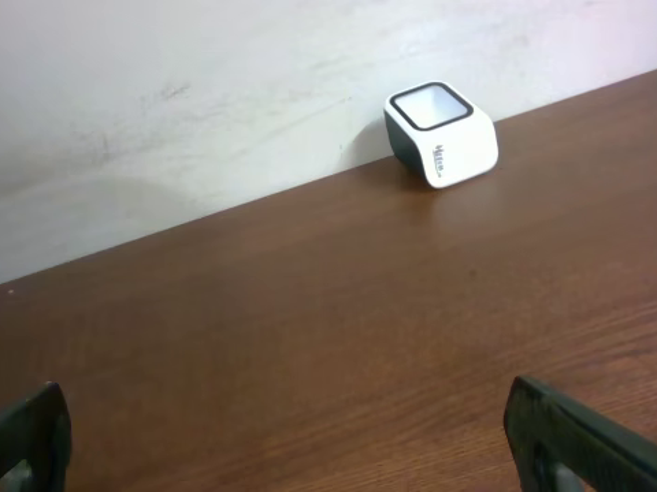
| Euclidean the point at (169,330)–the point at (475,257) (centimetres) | 29.2 |
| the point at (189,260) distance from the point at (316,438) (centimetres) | 30.8 |
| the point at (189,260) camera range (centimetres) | 52.6 |
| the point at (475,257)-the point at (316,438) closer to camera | point at (316,438) |
